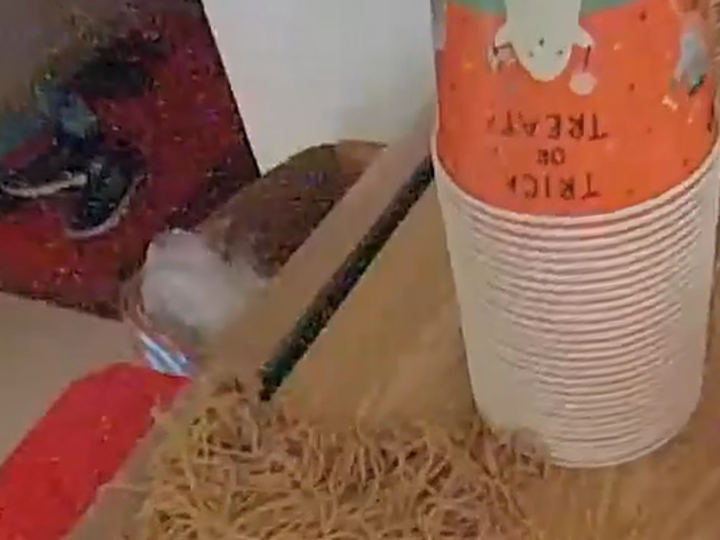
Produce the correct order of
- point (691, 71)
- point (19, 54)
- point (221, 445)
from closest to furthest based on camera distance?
point (691, 71)
point (221, 445)
point (19, 54)

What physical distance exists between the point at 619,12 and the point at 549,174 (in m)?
0.085

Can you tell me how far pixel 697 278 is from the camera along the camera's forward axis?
566 mm

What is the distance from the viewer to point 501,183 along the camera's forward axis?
18.84 inches

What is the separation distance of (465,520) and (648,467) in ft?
0.429

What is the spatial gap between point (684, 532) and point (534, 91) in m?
0.295

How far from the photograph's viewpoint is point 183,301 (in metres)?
1.207

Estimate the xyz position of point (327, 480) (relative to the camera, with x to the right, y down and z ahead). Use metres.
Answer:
(-0.020, 0.136, 0.605)

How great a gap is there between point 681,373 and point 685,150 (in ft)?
0.590

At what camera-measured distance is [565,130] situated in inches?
17.50

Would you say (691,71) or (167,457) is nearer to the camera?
(691,71)

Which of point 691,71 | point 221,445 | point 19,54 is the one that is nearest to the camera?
point 691,71

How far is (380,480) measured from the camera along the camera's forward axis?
0.599 meters

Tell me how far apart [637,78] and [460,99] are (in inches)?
3.59

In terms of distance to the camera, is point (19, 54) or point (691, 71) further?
point (19, 54)

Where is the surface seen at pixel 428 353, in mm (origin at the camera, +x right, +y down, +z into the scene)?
(52, 63, 698)

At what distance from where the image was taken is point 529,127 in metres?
0.452

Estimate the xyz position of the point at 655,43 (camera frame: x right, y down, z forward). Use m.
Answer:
(0.137, -0.105, 0.425)

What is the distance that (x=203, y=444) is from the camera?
634 millimetres

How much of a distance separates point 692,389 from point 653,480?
0.067m

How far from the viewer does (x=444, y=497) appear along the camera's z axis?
582mm

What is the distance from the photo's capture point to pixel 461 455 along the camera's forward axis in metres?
0.606
